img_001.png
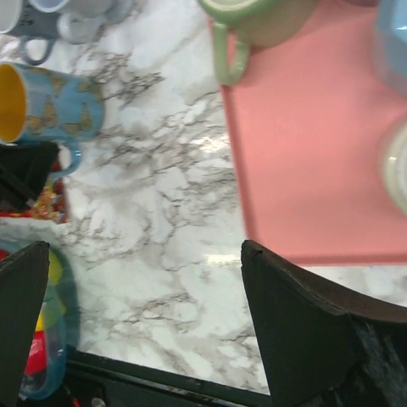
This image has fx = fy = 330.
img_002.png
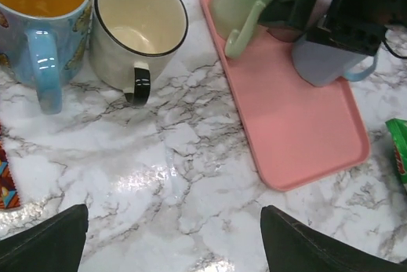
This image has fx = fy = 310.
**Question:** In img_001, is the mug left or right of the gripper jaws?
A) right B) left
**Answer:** B)

